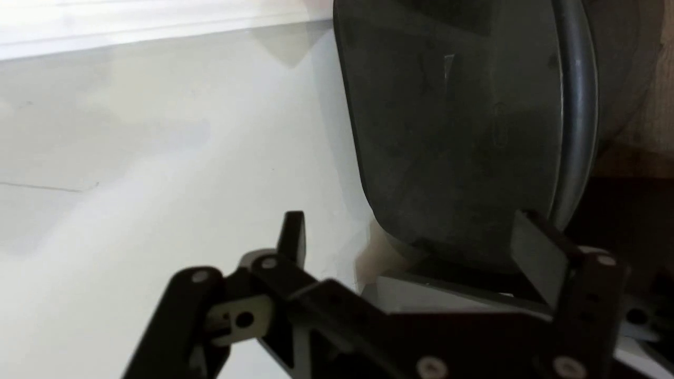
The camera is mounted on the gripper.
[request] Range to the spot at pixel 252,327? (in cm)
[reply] around 11.5 centimeters
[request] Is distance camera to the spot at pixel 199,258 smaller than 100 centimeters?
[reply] yes
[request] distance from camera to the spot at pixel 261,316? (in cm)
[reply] around 11.5 centimeters
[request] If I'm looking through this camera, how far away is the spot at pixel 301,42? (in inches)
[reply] around 22.6 inches
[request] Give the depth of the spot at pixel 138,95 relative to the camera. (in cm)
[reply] around 44.2 centimeters
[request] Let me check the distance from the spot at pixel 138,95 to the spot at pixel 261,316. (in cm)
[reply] around 41.4 centimeters
